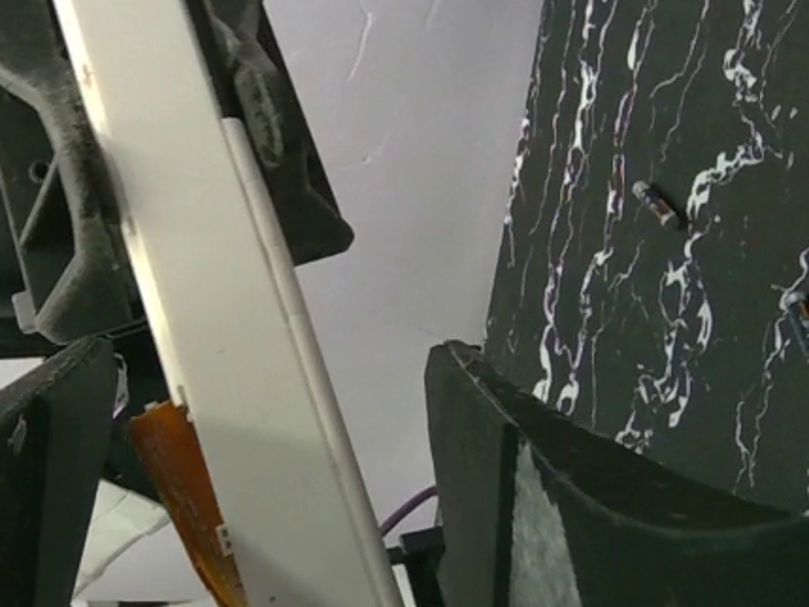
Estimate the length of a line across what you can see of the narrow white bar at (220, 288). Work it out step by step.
Actual size ≈ 2.3 cm
Edge pixels: (148, 313), (291, 265)
Size in pixels = √((291 - 148)² + (313 - 265)²) = 151 px
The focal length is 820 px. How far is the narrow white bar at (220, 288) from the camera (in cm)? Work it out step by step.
Distance = focal length · actual size / size in pixels = 820 · 2.3 / 151 = 12.5 cm
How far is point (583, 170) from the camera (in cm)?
59.3
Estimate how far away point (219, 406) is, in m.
0.119
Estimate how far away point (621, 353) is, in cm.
53.1
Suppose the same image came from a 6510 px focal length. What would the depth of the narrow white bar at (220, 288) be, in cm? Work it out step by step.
Distance = focal length · actual size / size in pixels = 6510 · 2.3 / 151 = 99.2 cm
